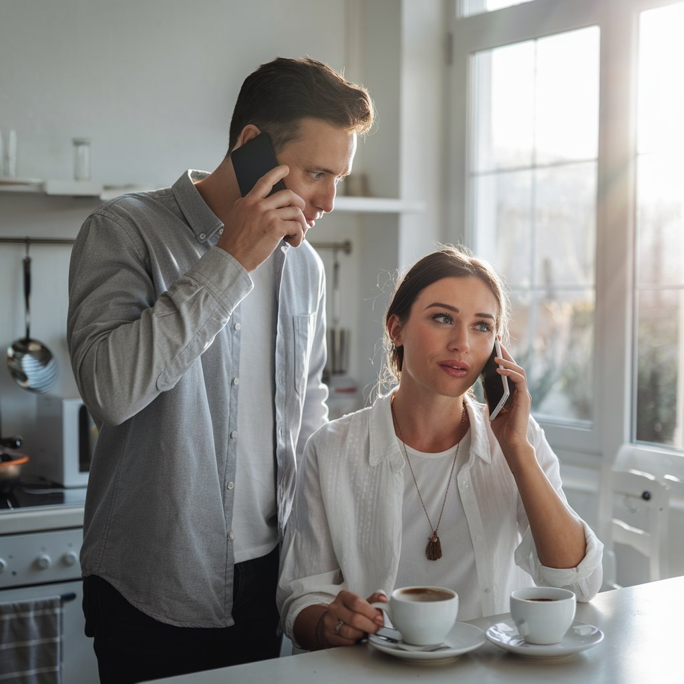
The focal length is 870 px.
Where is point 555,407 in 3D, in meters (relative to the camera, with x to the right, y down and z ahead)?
(0.72, 0.22, 2.94)

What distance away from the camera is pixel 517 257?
3.09 metres

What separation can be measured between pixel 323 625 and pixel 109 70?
7.27ft

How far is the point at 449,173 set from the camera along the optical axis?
3.31 metres

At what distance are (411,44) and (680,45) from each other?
1.00m

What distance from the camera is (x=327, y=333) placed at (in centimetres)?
332

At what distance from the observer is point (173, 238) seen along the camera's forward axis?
1481 millimetres

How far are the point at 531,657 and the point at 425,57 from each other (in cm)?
258

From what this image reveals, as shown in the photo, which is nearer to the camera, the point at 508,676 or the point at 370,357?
the point at 508,676

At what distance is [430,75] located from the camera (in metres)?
3.26

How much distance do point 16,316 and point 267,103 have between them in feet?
5.33

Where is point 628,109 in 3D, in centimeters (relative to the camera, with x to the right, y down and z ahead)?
(87, -70, 265)

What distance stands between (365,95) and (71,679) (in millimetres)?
1778

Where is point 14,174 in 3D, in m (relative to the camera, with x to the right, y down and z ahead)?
(-1.00, -0.51, 2.66)

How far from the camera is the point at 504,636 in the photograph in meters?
1.13

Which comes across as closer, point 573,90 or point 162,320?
point 162,320

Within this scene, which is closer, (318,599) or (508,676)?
(508,676)

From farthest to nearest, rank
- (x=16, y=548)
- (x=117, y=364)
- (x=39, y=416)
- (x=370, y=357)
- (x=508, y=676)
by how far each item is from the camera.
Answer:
1. (x=370, y=357)
2. (x=39, y=416)
3. (x=16, y=548)
4. (x=117, y=364)
5. (x=508, y=676)

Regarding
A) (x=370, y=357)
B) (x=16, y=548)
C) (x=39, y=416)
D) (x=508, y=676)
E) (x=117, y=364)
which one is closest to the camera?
(x=508, y=676)

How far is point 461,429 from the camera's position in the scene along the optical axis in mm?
1623

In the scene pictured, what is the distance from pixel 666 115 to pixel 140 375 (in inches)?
76.7

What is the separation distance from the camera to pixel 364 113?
4.90ft

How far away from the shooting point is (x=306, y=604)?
1373mm
